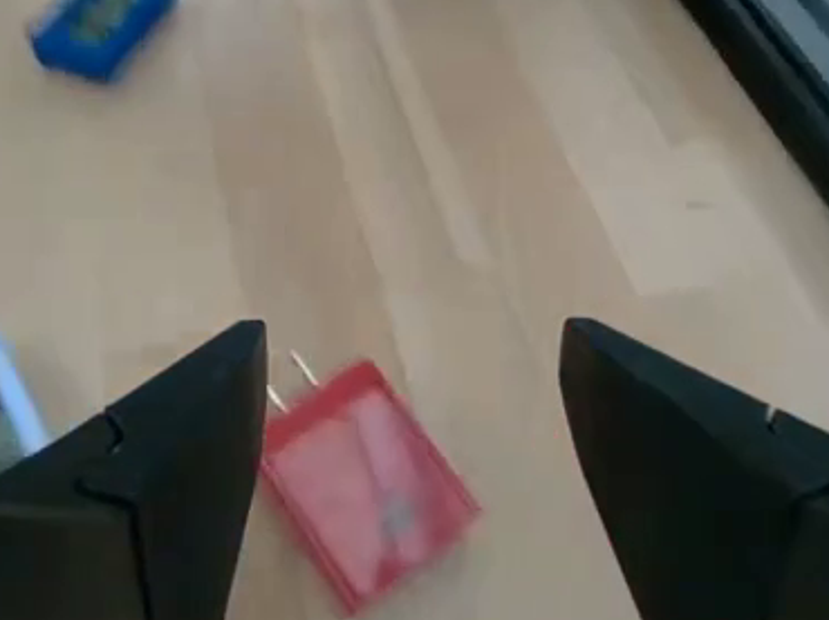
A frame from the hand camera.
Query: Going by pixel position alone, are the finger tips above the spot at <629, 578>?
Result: Yes.
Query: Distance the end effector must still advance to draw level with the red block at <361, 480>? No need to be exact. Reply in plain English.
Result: The forward distance from the fingertips along the gripper's pointing direction to the red block at <361, 480> is 7 centimeters.
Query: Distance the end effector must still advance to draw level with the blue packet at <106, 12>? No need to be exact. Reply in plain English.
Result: The forward distance from the fingertips along the gripper's pointing direction to the blue packet at <106, 12> is 22 centimeters.
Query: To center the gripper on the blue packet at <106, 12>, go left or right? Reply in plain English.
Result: Relative to the end effector, the blue packet at <106, 12> falls on the left.
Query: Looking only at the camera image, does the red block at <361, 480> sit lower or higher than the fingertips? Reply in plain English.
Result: In the camera image, the red block at <361, 480> appears lower than the fingertips.
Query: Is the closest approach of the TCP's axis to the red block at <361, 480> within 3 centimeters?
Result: No.
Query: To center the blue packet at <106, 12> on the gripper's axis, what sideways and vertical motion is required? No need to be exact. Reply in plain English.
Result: The in-plane displacement from the gripper axis to the blue packet at <106, 12> amounts to 12 centimeters left and 3 centimeters up.
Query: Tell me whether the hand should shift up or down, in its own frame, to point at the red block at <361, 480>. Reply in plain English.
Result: In the gripper frame, the vertical direction toward the red block at <361, 480> is down.
